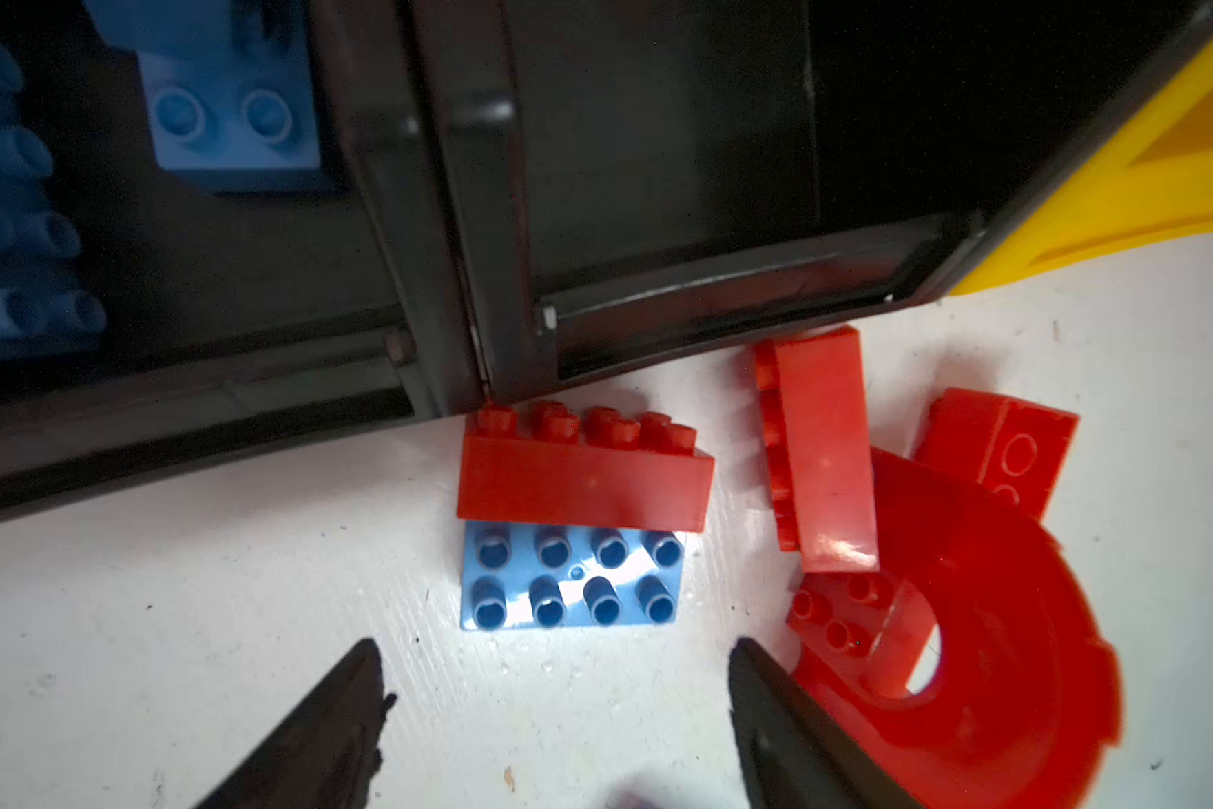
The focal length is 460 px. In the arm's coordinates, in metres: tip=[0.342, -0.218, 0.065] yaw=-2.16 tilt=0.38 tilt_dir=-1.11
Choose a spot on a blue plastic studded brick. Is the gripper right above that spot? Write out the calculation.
Blue plastic studded brick: at (545, 575)
Spot straight below the gripper: (531, 588)
Gap right in the picture ~ 0.004 m
Gap up in the picture ~ 0.003 m
Picture right, in the arm's axes = (cos(yaw), sin(yaw)) = (cos(-2.16), sin(-2.16)) = (-0.556, -0.831)
Picture up, in the arm's axes = (-sin(yaw), cos(yaw)) = (0.831, -0.556)
Move = gap right * picture right + gap up * picture up = 0.004 * (-0.556, -0.831) + 0.003 * (0.831, -0.556) = (0.000, -0.005) m
New position = tip + move = (0.342, -0.218) + (0.000, -0.005) = (0.342, -0.223) m
Distance to move = sqrt(0.000**2 + (-0.005)**2) = 0.005 m
Lined up (within 0.02 m)? 0.005 < 0.02, so yes
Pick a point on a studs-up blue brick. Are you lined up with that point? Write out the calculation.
Studs-up blue brick: at (223, 58)
Spot straight below the gripper: (531, 588)
Gap right in the picture ~ -0.061 m
Gap up in the picture ~ 0.115 m
Picture right, in the arm's axes = (cos(yaw), sin(yaw)) = (cos(-2.16), sin(-2.16)) = (-0.556, -0.831)
Picture up, in the arm's axes = (-sin(yaw), cos(yaw)) = (0.831, -0.556)
Move = gap right * picture right + gap up * picture up = -0.061 * (-0.556, -0.831) + 0.115 * (0.831, -0.556) = (0.129, -0.013) m
New position = tip + move = (0.342, -0.218) + (0.129, -0.013) = (0.471, -0.231) m
Distance to move = sqrt(0.129**2 + (-0.013)**2) = 0.130 m
Lined up (within 0.02 m)? 0.130 >= 0.02, so no
